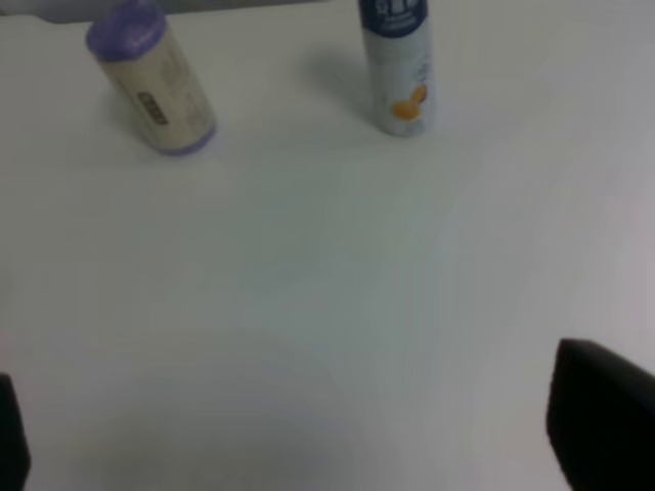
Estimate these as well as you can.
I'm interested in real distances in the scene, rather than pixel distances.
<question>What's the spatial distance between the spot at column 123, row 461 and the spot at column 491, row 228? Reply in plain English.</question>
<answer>Taking depth into account, the spot at column 123, row 461 and the spot at column 491, row 228 are 28.7 cm apart.</answer>
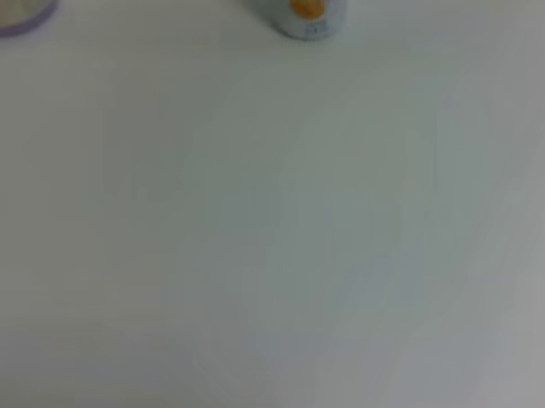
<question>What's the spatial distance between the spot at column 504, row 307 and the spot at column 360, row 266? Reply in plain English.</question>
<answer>Taking depth into account, the spot at column 504, row 307 and the spot at column 360, row 266 are 7.4 cm apart.</answer>
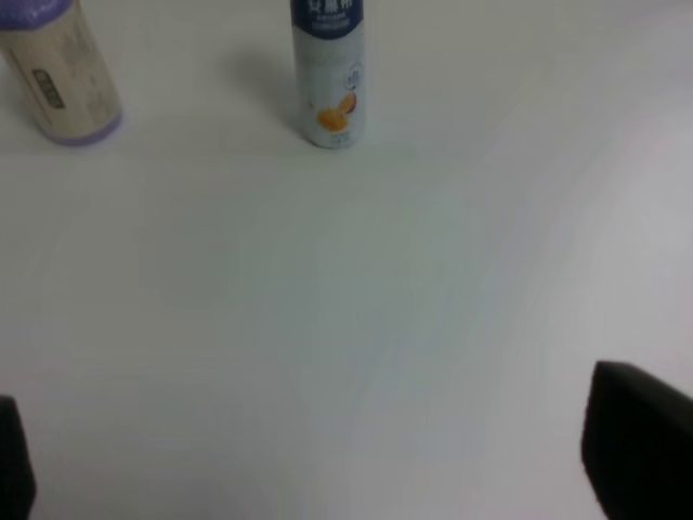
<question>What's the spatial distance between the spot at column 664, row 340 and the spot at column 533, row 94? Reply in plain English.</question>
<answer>Taking depth into account, the spot at column 664, row 340 and the spot at column 533, row 94 are 21.9 cm apart.</answer>
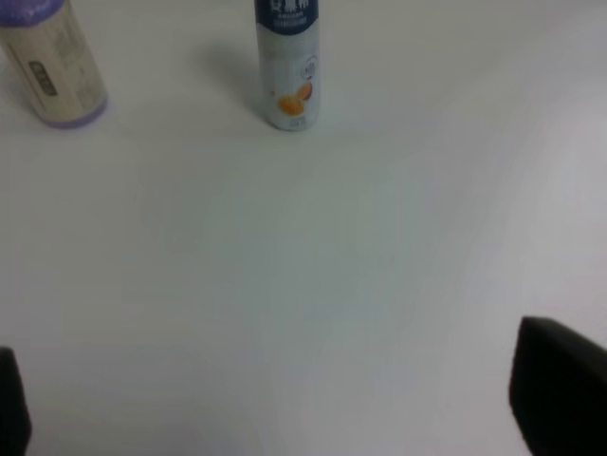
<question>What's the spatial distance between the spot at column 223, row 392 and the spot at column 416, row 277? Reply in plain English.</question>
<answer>Taking depth into account, the spot at column 223, row 392 and the spot at column 416, row 277 are 15.4 cm apart.</answer>
